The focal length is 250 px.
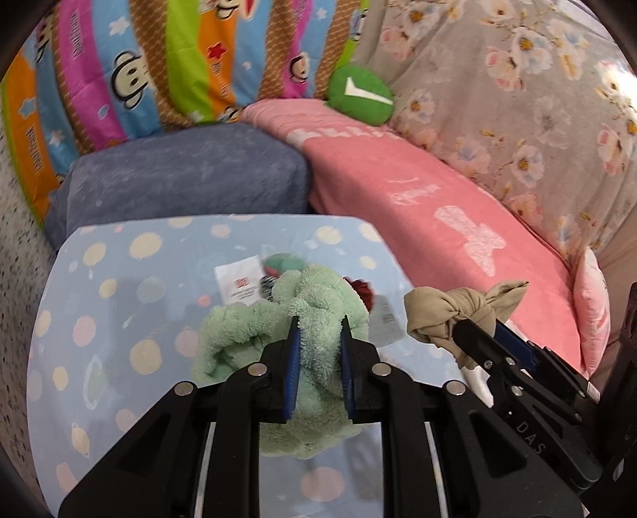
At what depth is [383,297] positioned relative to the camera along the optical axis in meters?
0.37

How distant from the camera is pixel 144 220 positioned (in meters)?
0.37

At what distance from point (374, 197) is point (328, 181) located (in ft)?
0.55

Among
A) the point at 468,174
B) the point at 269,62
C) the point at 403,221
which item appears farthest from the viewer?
the point at 468,174

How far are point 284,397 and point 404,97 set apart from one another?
4.372ft

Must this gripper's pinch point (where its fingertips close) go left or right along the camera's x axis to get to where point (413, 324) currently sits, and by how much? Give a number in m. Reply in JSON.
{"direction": "right", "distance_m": 0.061}

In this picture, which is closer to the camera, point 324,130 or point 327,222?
point 327,222

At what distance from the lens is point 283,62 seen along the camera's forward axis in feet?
2.42

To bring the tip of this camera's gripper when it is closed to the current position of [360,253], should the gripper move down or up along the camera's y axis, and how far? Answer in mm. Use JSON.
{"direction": "up", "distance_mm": 44}

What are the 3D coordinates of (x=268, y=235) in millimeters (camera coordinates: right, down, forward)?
(-90, -41, 426)

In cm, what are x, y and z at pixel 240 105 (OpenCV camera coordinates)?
(-31.6, -61.3, 80.8)

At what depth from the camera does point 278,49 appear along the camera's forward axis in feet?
2.20

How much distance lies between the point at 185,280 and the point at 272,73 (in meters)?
0.89

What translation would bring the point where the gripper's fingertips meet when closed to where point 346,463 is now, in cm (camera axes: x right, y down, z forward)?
(3.2, 19.8, 7.6)

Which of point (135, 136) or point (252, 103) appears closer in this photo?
point (135, 136)

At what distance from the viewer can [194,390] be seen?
0.210 feet

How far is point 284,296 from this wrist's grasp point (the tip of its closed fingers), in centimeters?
2.8

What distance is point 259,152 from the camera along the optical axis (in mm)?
680

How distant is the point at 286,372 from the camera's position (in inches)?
3.03

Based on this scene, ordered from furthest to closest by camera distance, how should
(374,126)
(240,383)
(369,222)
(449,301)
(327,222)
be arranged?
1. (374,126)
2. (369,222)
3. (327,222)
4. (449,301)
5. (240,383)

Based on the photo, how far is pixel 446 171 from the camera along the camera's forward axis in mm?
898

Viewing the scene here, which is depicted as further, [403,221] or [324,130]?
[324,130]

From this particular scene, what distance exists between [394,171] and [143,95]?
2.685 feet

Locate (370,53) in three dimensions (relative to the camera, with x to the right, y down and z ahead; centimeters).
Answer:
(26.6, -105.7, 91.0)

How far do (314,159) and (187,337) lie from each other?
0.61 metres

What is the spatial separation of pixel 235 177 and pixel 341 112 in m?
0.77

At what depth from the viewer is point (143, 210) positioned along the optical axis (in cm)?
41.6
